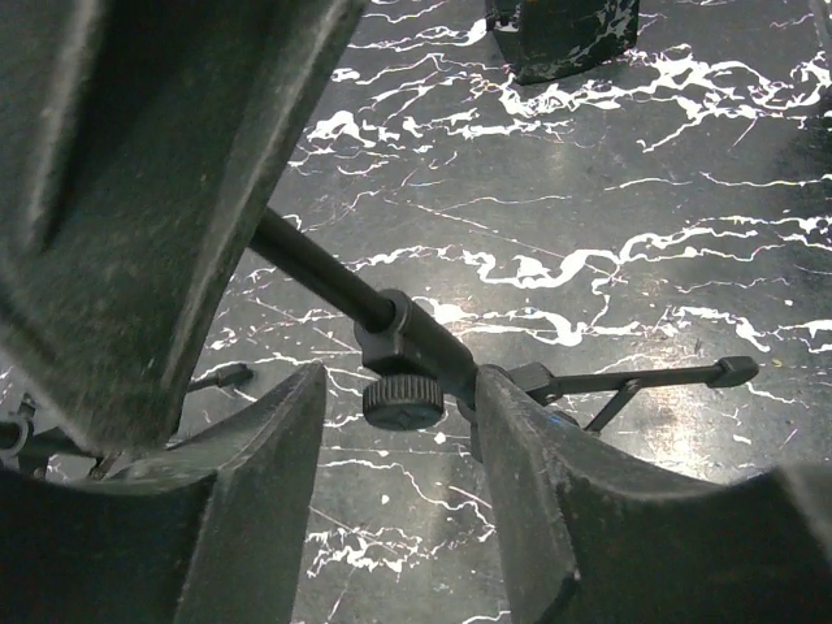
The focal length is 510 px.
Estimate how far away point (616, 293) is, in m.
0.317
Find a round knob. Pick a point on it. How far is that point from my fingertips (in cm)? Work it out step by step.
Where the fingertips would meet: at (399, 378), depth ≈ 14.9 cm
Round knob: at (399, 402), depth ≈ 13.8 cm
Forward = object depth - fingertip depth = 13.8 - 14.9 = -1.1 cm
Right of the fingertips ≈ 0.0 cm
Down from the fingertips ≈ 0.5 cm
Distance = √(forward² + right² + down²) = √((-1.1)² + 0.0² + 0.5²) = 1.2 cm
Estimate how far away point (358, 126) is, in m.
0.406
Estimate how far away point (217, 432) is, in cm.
9.4
